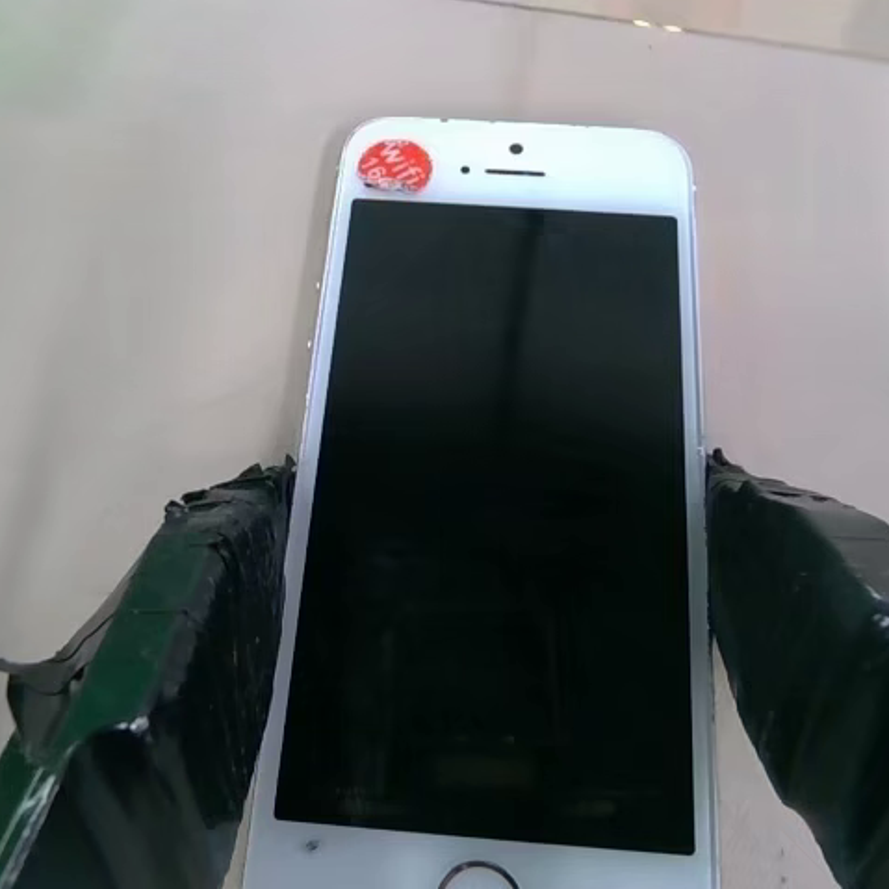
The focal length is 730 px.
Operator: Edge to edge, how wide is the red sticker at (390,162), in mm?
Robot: 12
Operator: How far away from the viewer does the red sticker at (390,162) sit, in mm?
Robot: 117
